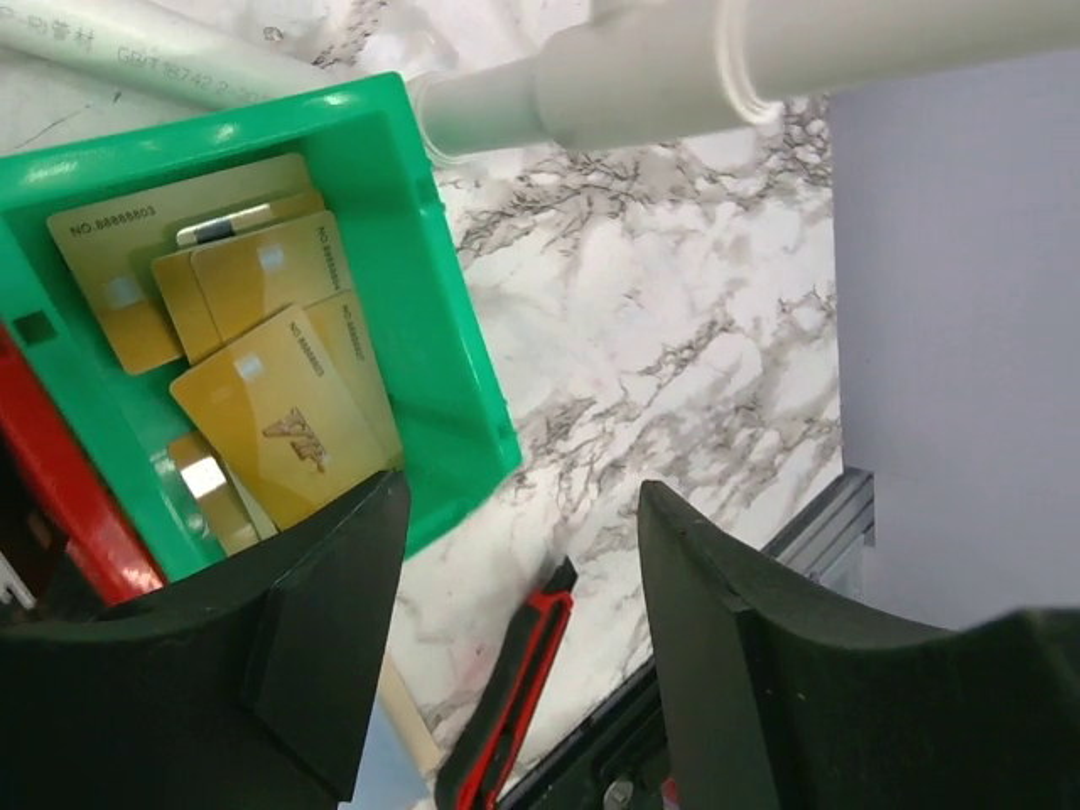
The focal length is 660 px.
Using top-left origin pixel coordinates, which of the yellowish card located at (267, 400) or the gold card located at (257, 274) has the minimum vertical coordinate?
The gold card

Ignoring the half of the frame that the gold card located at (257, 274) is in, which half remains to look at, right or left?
Right

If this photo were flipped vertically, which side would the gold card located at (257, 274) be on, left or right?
Left

